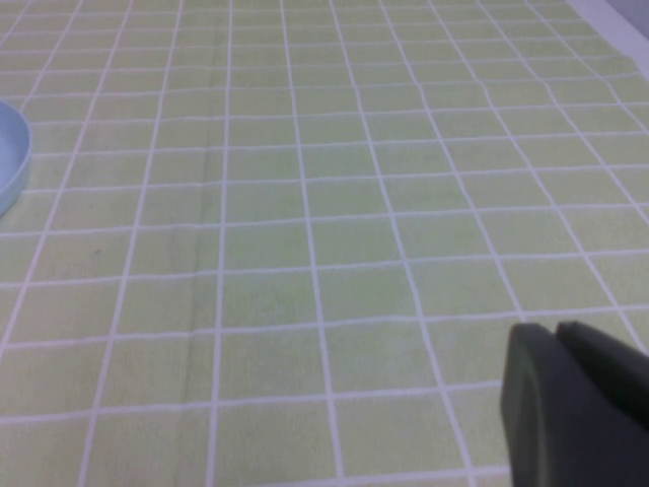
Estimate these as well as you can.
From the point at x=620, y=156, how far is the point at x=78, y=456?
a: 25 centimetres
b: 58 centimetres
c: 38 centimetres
c

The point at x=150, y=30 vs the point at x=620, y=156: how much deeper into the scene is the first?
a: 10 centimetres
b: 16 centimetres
b

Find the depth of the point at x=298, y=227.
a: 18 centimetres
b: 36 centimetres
b

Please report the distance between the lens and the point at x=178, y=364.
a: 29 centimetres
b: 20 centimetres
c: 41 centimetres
a

